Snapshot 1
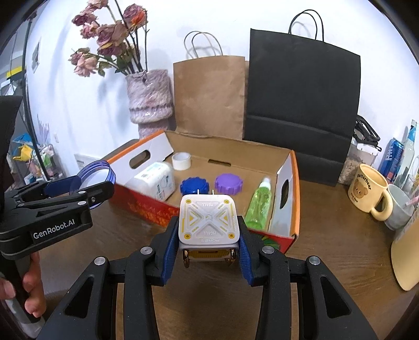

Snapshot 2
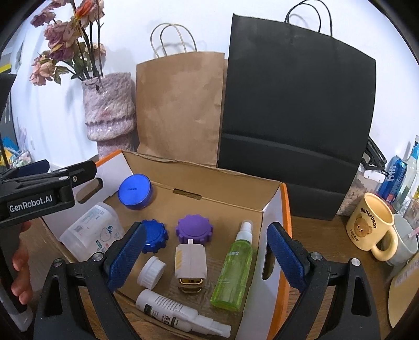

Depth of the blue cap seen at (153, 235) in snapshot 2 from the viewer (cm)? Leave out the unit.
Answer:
19.7
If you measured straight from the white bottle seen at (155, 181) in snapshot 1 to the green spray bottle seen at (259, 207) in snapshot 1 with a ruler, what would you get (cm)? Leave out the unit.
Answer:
16.4
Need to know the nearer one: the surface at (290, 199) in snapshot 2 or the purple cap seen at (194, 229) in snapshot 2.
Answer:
purple cap seen at (194, 229) in snapshot 2
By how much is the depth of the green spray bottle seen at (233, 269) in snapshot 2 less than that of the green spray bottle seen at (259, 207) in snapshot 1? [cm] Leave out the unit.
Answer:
7.7
